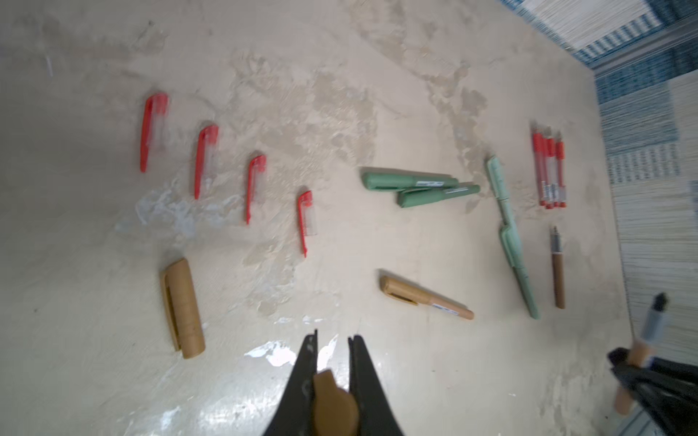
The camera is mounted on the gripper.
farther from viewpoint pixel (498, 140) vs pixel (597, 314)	Pixel (597, 314).
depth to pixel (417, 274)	26 cm.
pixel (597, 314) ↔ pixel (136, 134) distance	73 cm.
